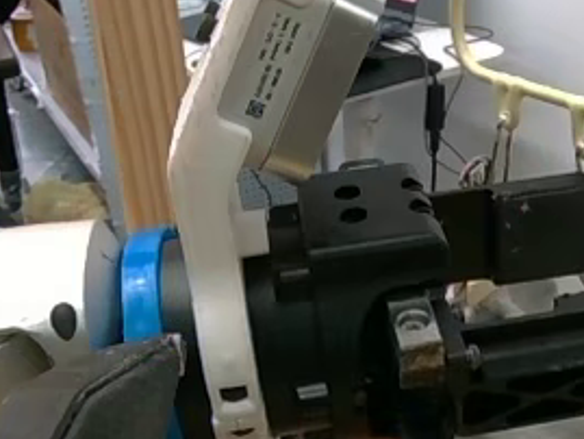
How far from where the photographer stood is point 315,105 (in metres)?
0.166

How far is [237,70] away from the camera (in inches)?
6.20

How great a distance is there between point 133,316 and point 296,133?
55mm

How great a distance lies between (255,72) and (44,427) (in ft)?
0.309

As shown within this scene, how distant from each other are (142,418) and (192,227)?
7.7cm

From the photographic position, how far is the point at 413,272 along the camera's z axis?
0.564 feet

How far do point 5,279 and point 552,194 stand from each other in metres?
0.133

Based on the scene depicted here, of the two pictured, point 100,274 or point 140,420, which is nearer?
point 140,420

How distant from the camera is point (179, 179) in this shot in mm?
167

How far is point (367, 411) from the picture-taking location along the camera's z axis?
0.598 ft

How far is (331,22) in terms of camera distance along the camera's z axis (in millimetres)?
156

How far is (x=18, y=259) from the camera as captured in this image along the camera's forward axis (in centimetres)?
19.5

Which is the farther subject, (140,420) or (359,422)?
(359,422)

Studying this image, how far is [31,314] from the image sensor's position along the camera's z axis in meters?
0.182

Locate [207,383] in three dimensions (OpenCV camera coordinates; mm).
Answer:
(-17, 34, 175)

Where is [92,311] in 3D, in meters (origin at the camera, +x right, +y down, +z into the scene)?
(-0.042, 0.020, 0.184)

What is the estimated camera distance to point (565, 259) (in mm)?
223

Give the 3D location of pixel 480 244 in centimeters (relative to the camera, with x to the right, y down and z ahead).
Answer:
(5.1, 0.7, 22.4)

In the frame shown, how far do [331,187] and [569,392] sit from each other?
7.0 cm
